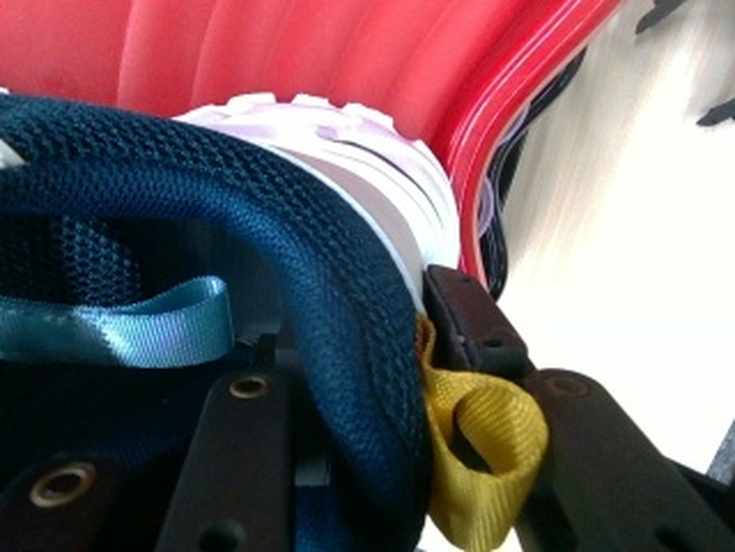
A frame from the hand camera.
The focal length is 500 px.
Prompt: Let me know the depth of the padded navy collar near x=329, y=265.
Response: 7.5 cm

Prompt: At what distance from the camera does the surface at x=256, y=396 appear?
Response: 7.2 cm

Prompt: Given the surface at x=313, y=463 and the surface at x=570, y=31, return the one closer to the camera.
Response: the surface at x=313, y=463

Prompt: Looking at this photo, what's the depth of the surface at x=93, y=497?
Response: 5.3 cm

Prompt: Camera-to-surface at x=3, y=63 range?
Response: 12.2 cm

Prompt: What is the distance between the camera and the surface at x=651, y=318?
Response: 44.7 cm

